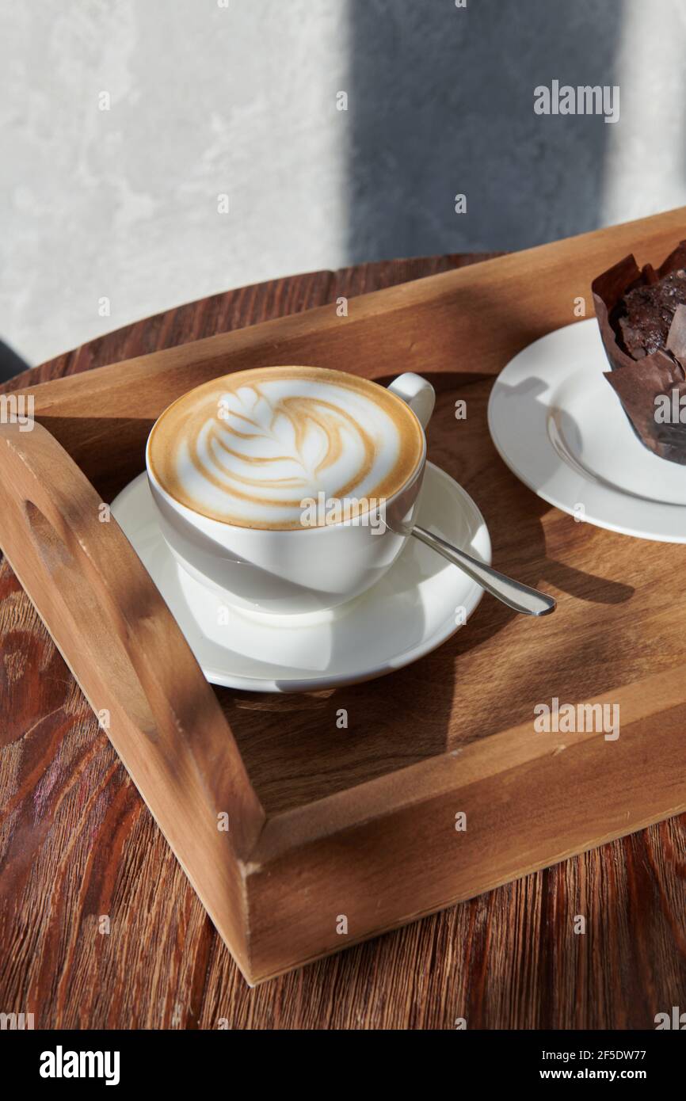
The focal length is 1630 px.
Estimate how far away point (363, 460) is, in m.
0.635
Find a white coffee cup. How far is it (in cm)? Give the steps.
Location: (299, 550)
Endpoints: (194, 577), (418, 496)
Apparent size = sqrt((418 - 194)^2 + (577 - 496)^2) = 238 px
Physical size: about 9.0 cm
Depth = focal length * physical size / apparent size = 1630 * 9.0 / 238 = 61.6 cm
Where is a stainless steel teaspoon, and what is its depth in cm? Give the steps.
Location: (490, 578)
Endpoints: (412, 530), (548, 613)
Apparent size = sqrt((548 - 412)^2 + (613 - 530)^2) = 159 px
Physical size: about 6.3 cm
Depth = focal length * physical size / apparent size = 1630 * 6.3 / 159 = 64.6 cm
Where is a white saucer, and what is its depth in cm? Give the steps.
Location: (321, 634)
Endpoints: (175, 615), (482, 592)
Apparent size = sqrt((482 - 175)^2 + (615 - 592)^2) = 308 px
Physical size: about 12.1 cm
Depth = focal length * physical size / apparent size = 1630 * 12.1 / 308 = 64.0 cm
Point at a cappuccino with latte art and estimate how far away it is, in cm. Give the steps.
Location: (284, 446)
Endpoints: (147, 455), (423, 440)
Apparent size = sqrt((423 - 147)^2 + (455 - 440)^2) = 276 px
Physical size: about 10.8 cm
Depth = focal length * physical size / apparent size = 1630 * 10.8 / 276 = 63.8 cm
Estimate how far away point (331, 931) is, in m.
0.576
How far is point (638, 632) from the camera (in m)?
0.662
